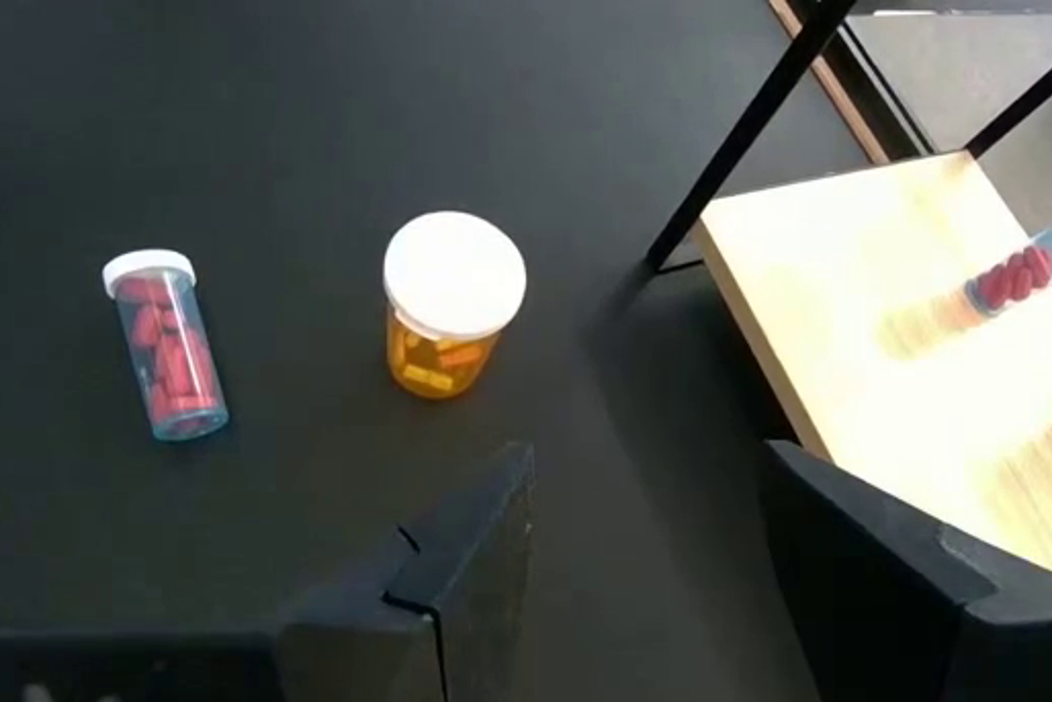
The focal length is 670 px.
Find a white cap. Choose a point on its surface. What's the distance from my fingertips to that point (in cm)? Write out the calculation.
Where the fingertips would meet: pixel (664, 480), depth ≈ 10.9 cm
White cap: pixel (455, 269), depth ≈ 21.2 cm
Ahead = object depth - fingertip depth = 21.2 - 10.9 = 10.3 cm
Right of the fingertips ≈ -5.7 cm
Down from the fingertips ≈ -5.0 cm
Distance = sqrt(ahead^2 + right^2 + down^2) = sqrt(10.3^2 + (-5.7)^2 + (-5.0)^2) = 12.8 cm
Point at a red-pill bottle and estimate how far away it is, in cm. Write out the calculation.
Position in the image: (146, 275)
Opposite edges: (140, 250), (200, 435)
Size in the image = sqrt((200 - 140)^2 + (435 - 250)^2) = 194 px
True size ≈ 6.6 cm
Distance from the camera = focal length * true size / size in the image = 670 * 6.6 / 194 = 22.8 cm
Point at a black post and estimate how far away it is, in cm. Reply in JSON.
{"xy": [801, 44], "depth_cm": 21.3}
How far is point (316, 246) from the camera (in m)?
0.27
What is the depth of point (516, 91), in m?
0.34
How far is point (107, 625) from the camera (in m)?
0.20
